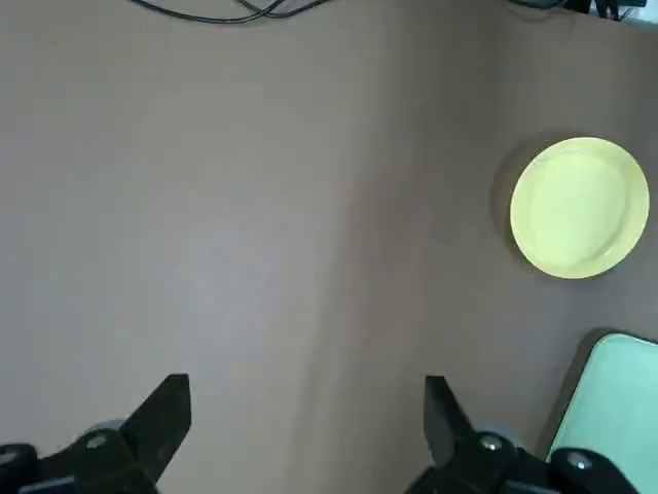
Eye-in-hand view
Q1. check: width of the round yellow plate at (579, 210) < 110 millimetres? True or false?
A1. false

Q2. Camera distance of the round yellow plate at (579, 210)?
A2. Looks like 540 millimetres.

